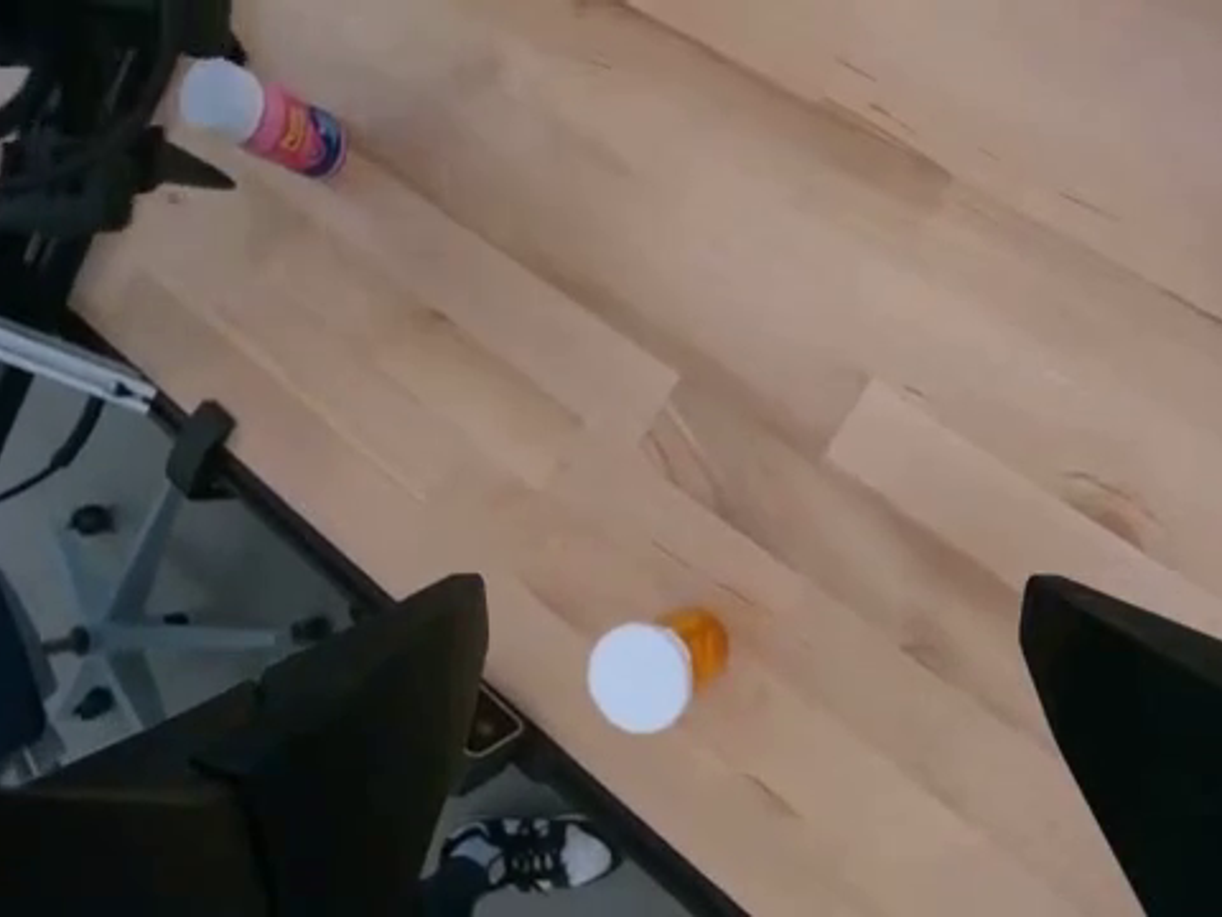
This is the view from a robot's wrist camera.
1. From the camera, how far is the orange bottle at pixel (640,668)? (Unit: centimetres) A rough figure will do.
34 centimetres
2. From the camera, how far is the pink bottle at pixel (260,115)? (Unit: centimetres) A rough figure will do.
42 centimetres
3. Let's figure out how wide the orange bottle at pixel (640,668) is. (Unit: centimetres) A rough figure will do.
4 centimetres
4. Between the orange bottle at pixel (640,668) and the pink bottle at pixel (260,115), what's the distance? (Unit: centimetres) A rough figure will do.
34 centimetres
